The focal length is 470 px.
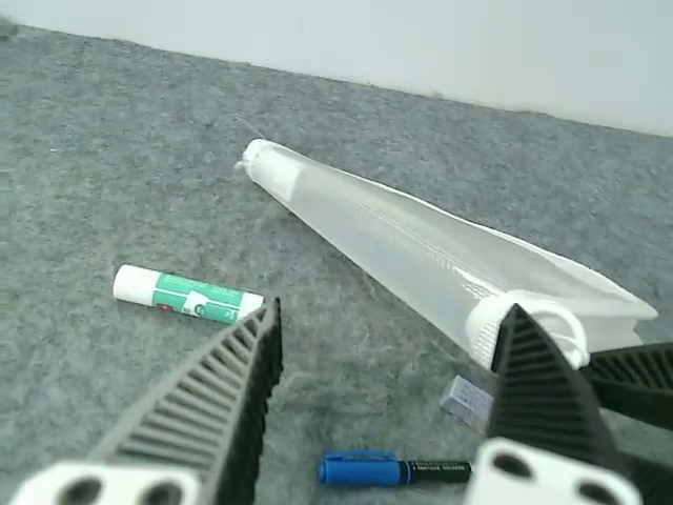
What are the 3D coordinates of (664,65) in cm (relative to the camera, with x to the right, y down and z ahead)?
(32.1, -18.7, 46.3)

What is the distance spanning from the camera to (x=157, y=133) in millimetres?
366

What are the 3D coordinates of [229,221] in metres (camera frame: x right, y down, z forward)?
(-0.074, -0.024, 0.331)

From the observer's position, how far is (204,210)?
331 mm

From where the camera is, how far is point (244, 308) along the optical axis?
27.6 centimetres

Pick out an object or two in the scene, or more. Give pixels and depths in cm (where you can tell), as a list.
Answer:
- glue stick (187,295): 27.6 cm
- pouch (421,253)
- pen (395,469): 24.7 cm
- small grey block (465,399): 27.5 cm

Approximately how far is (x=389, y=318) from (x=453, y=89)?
0.284 metres

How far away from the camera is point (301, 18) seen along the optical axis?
0.438 meters

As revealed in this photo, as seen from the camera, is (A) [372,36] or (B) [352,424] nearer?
(B) [352,424]

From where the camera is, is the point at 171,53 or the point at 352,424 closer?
the point at 352,424

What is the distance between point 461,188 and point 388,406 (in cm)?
20.0

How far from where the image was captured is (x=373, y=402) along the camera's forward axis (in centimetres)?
27.5

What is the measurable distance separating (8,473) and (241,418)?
19.6cm

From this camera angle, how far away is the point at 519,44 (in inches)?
17.95

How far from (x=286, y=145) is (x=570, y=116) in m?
0.318

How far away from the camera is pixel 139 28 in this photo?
435mm

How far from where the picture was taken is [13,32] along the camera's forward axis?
1.347ft
